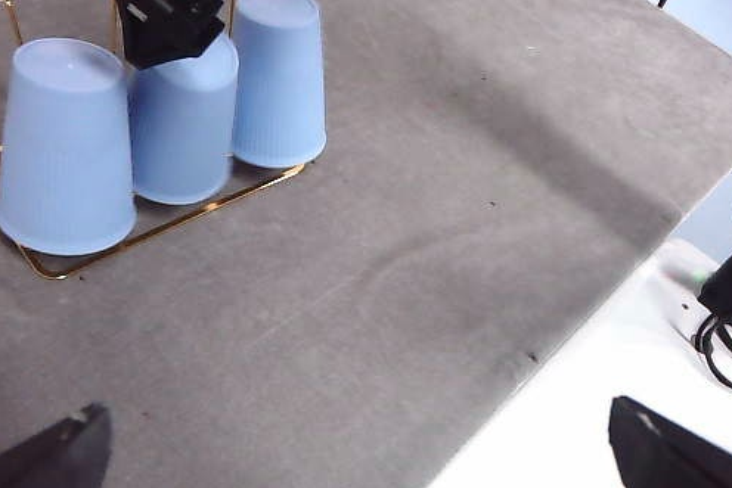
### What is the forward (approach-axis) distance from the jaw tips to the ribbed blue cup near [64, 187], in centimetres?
26.9cm

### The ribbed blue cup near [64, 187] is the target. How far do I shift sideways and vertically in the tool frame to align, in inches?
6.7in to the left, 1.0in down

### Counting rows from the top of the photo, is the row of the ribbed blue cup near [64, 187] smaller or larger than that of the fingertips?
smaller

